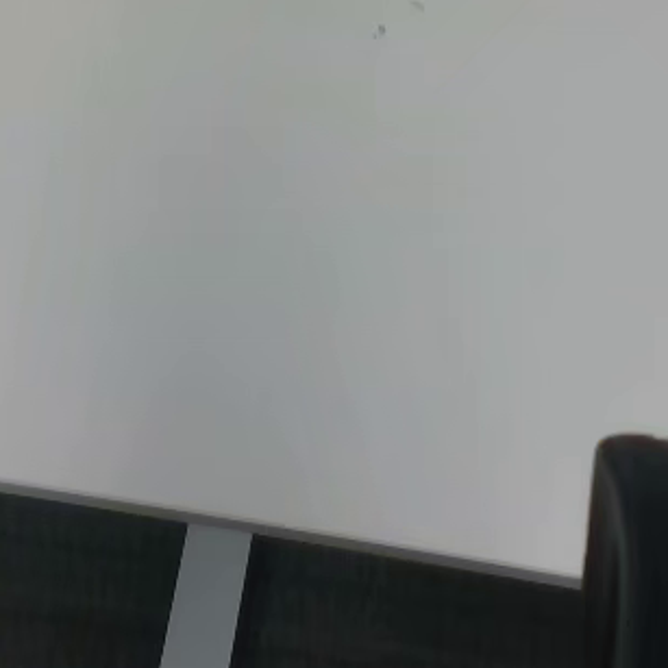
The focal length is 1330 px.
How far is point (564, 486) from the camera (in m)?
0.479
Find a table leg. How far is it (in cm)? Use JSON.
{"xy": [194, 660], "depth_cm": 133.7}
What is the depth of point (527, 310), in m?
0.508
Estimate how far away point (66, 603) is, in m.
1.393
